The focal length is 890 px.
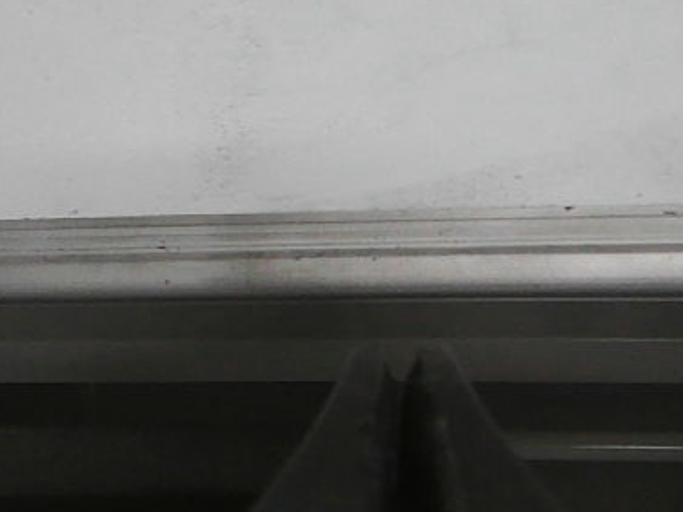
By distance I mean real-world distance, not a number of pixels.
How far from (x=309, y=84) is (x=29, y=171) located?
0.247ft

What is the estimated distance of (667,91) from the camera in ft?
0.67

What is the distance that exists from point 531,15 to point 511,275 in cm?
6.3

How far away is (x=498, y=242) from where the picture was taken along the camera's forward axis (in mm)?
210

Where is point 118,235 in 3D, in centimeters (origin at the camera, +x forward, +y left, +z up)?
(23.0, 5.6, 0.6)

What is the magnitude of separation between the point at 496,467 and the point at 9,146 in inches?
7.32

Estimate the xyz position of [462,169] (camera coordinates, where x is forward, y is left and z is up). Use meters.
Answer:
(0.215, -0.029, 0.021)

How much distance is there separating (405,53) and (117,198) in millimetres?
81

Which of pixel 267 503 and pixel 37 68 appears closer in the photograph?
pixel 267 503

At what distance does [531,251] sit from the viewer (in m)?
0.21

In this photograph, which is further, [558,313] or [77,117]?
[77,117]

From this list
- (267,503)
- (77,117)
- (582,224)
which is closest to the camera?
(267,503)

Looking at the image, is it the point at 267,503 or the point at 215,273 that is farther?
the point at 215,273

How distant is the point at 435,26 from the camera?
0.21m

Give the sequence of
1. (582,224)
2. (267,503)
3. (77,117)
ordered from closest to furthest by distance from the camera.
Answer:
1. (267,503)
2. (582,224)
3. (77,117)

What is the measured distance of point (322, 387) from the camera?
0.790 feet

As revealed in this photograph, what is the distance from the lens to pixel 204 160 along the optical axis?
0.742ft

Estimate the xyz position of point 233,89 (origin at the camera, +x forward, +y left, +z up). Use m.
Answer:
(0.224, 0.027, 0.042)

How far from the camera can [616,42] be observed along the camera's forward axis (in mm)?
207

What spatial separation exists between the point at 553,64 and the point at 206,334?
10.8 centimetres

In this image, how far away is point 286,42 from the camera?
0.22 m

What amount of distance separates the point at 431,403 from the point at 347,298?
119mm

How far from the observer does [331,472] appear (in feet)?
0.28
